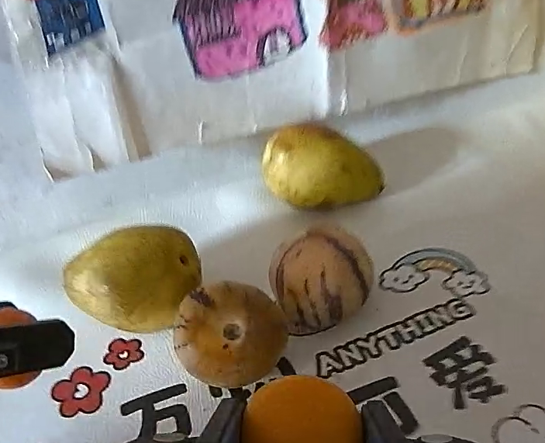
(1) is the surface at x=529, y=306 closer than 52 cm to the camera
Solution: Yes.
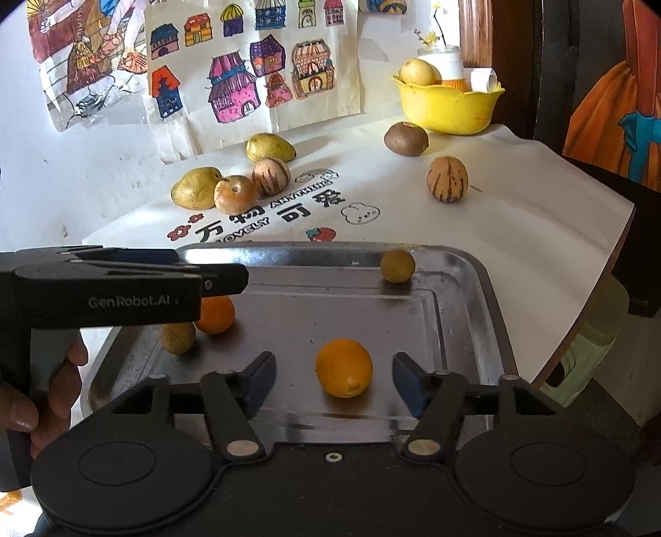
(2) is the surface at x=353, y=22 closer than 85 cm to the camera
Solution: Yes.
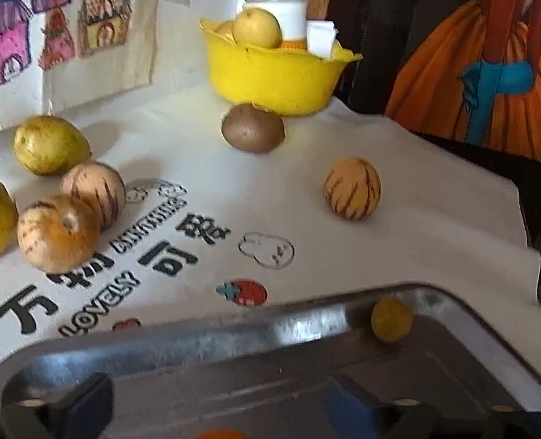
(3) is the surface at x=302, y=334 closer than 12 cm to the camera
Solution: No.
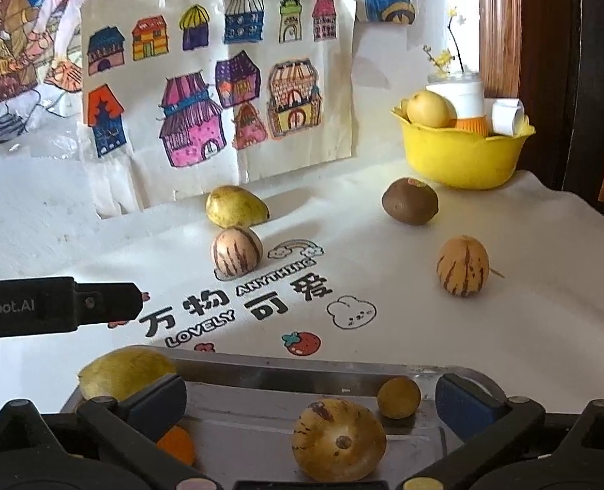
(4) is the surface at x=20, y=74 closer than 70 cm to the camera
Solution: Yes.
